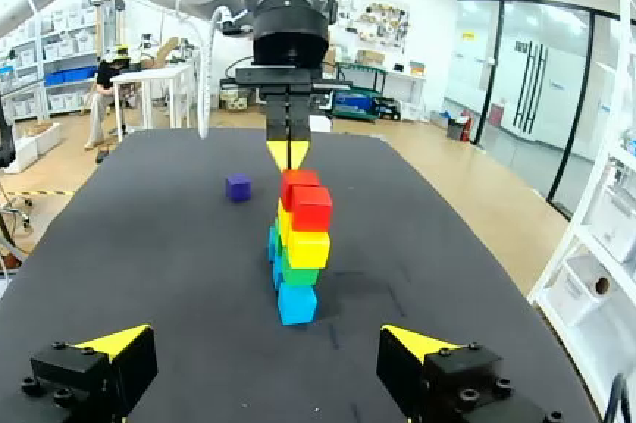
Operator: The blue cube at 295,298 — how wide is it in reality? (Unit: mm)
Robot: 35 millimetres, roughly.
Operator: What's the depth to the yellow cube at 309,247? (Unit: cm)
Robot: It's about 26.0 centimetres away.
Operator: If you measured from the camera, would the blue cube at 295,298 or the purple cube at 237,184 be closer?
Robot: Going with the blue cube.
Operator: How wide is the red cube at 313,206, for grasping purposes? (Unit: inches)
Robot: Best guess: 1.3 inches.
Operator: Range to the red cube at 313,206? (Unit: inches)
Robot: Around 9.9 inches.
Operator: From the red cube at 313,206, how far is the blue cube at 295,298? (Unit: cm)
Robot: About 8.8 centimetres, straight-line.
